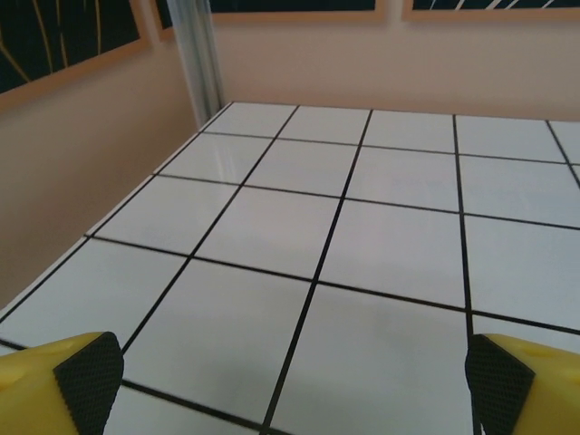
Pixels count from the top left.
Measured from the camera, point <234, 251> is 28.1 cm away.
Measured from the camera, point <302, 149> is 40.0 cm away.
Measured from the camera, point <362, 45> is 43.6 cm away.
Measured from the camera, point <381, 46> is 43.0 cm away.
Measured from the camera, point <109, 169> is 37.9 cm away.
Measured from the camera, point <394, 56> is 43.2 cm away.
